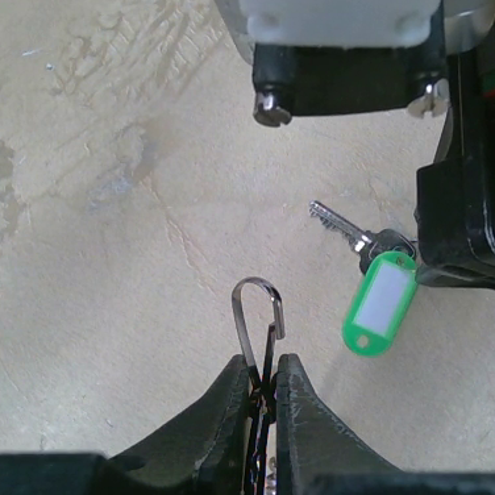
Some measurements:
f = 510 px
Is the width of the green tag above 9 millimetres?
Yep.
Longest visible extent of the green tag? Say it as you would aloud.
Forty-nine millimetres.
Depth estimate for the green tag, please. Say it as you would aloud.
Two hundred twenty-five millimetres.
